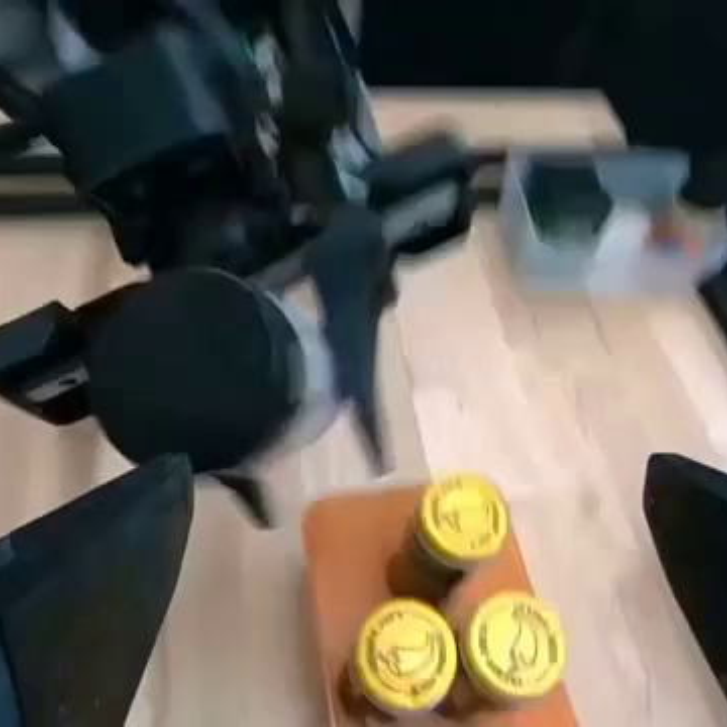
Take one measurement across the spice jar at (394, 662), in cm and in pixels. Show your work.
True span ≈ 4.6 cm
Opposite edges: (356, 647), (449, 685)
Span in pixels = sqrt((449 - 356)^2 + (685 - 647)^2) = 100 px
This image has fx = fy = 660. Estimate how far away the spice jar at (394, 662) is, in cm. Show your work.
Distance = focal length * true span / span in pixels = 660 * 4.6 / 100 = 30.4 cm
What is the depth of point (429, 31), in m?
1.207
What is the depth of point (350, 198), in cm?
22.4
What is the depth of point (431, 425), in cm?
50.3
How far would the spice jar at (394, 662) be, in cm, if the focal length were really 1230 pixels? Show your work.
Distance = focal length * true span / span in pixels = 1230 * 4.6 / 100 = 56.6 cm
